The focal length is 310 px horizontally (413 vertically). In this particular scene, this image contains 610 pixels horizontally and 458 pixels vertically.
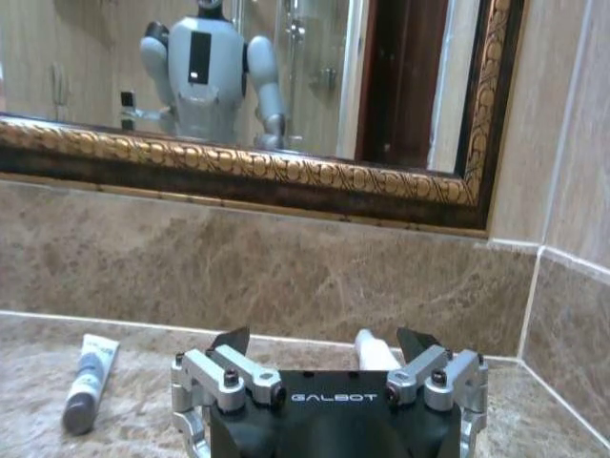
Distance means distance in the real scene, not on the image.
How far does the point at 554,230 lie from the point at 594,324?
0.107 metres

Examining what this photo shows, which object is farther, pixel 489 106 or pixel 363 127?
pixel 363 127

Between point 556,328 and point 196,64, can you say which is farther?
point 196,64

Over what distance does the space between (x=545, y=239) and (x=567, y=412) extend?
163 mm

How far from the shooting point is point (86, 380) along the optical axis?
27.0 centimetres

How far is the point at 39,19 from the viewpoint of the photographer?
6.131 feet

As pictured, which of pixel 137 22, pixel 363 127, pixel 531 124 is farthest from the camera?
pixel 137 22

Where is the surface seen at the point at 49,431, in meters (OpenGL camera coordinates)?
(-0.209, -0.118, -0.250)

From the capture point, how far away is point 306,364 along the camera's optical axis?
0.369 meters

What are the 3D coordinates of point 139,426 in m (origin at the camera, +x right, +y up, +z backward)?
(-0.145, -0.122, -0.265)

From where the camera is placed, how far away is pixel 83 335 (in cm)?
36.1

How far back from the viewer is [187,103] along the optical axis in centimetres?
114.6

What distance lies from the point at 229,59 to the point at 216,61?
4.6cm

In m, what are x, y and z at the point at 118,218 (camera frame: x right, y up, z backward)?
(-0.228, 0.017, -0.373)

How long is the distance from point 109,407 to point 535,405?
447 millimetres

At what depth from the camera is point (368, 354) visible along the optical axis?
346 millimetres

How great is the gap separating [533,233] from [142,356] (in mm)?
508

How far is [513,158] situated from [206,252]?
40.4cm

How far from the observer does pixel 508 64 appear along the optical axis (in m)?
0.369

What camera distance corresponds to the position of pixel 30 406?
0.269 meters

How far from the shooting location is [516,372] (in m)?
0.405

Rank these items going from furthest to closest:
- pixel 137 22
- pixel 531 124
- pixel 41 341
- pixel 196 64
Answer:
pixel 137 22 → pixel 196 64 → pixel 531 124 → pixel 41 341

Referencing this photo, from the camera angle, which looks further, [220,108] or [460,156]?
[220,108]
